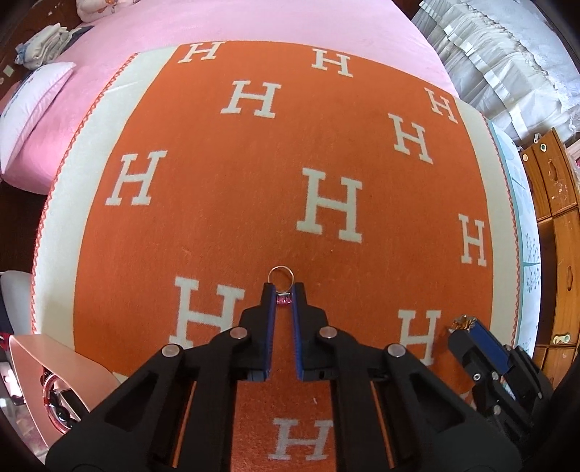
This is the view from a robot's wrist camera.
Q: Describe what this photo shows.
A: A black two-fingered gripper reaches over an orange and cream blanket patterned with large pale letters, spread over a pink surface. A small ring-shaped item with a pink part is at the gripper's fingertips. A pink container stands at the lower left, and wooden drawers and silvery crumpled fabric are on the right.
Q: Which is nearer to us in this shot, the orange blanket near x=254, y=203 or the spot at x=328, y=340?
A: spot at x=328, y=340
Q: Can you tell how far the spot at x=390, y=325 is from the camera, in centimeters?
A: 12.8
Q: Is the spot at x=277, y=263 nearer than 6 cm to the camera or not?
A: No.
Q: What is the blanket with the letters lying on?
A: A pink surface, like a bed sheet.
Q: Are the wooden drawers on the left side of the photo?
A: No, they're on the right.
